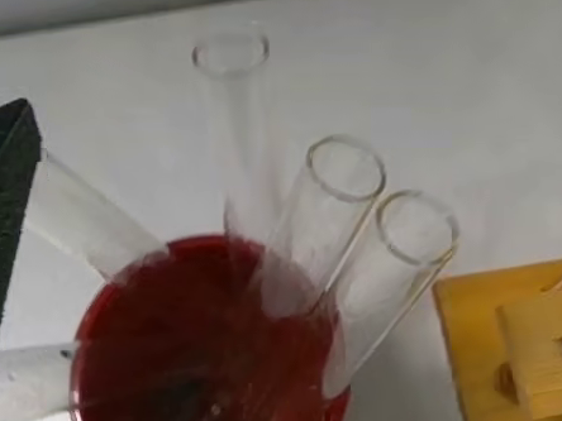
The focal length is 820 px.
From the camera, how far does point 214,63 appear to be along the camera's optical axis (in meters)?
0.378

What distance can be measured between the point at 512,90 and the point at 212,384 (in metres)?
0.200

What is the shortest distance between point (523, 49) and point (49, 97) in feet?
0.734

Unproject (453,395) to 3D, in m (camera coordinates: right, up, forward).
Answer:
(0.067, -0.072, 0.324)

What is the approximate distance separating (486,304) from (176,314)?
130 millimetres

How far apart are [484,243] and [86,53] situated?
203mm

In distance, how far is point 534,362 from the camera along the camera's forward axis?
0.237 metres

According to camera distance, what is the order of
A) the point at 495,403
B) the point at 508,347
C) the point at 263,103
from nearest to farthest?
the point at 508,347
the point at 495,403
the point at 263,103

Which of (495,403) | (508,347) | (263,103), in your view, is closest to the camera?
(508,347)

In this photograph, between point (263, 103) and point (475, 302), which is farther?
point (263, 103)

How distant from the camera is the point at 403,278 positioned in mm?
338

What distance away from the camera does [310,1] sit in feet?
1.292

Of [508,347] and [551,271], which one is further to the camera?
[551,271]

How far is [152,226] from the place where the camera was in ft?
1.157

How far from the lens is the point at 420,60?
0.381 m

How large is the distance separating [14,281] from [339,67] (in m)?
0.174

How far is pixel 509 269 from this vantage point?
330 millimetres

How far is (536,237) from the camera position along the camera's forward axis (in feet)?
1.135

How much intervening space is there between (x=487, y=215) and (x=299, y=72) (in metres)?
0.108

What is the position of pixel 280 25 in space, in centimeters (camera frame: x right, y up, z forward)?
(0.0, 8.9, 38.9)

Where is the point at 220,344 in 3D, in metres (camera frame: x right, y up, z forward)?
(-0.020, -0.043, 0.269)

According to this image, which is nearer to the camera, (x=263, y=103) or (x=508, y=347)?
(x=508, y=347)

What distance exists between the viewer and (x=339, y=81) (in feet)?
1.236
